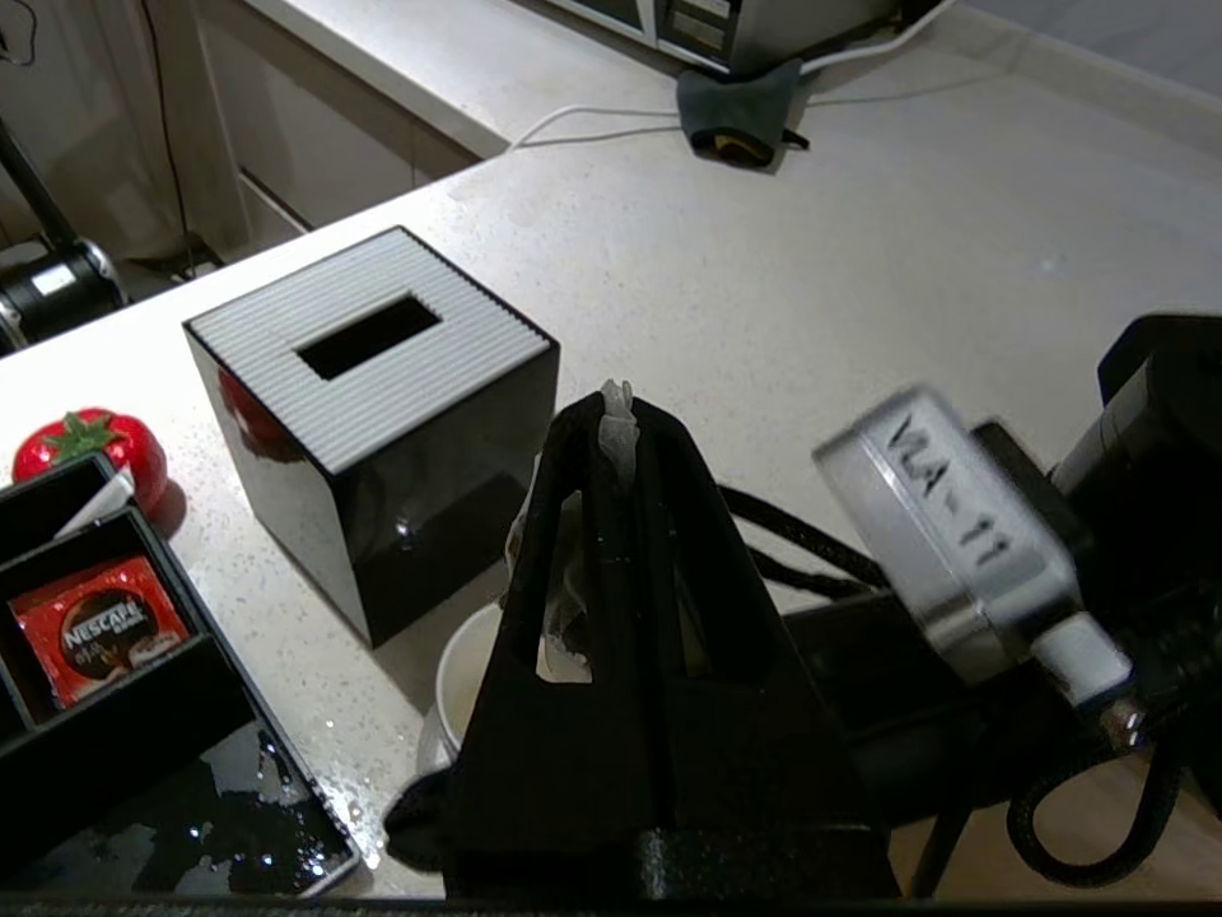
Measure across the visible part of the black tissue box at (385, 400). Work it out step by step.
Actual size ≈ 19.3 cm
Endpoints: (295, 273), (498, 559)
Apparent size = sqrt((498 - 295)^2 + (559 - 273)^2) = 351 px
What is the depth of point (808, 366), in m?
0.625
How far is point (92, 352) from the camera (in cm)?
59.8
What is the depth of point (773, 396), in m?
0.602
